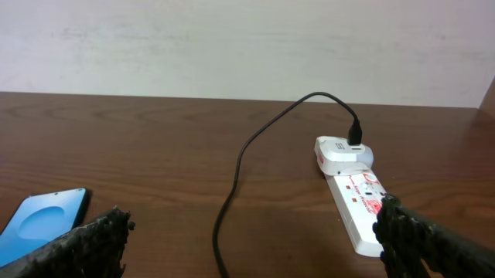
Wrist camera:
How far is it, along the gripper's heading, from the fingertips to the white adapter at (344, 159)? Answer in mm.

Looks like 211mm.

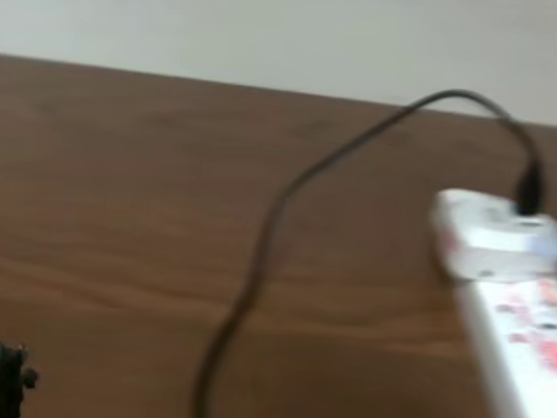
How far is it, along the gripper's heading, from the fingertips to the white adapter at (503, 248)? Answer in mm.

Looks like 207mm.

